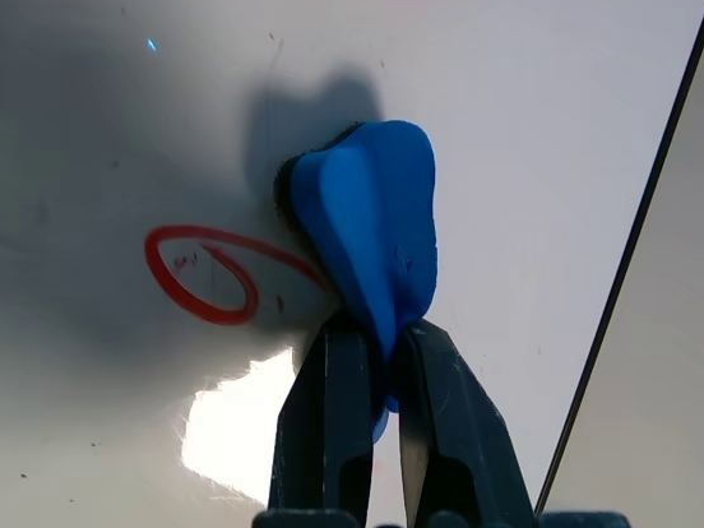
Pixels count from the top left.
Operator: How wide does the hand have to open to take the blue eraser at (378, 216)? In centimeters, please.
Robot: 3.0 cm
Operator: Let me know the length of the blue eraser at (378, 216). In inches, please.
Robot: 1.7 in
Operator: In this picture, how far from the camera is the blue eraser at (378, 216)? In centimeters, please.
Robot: 10.8 cm
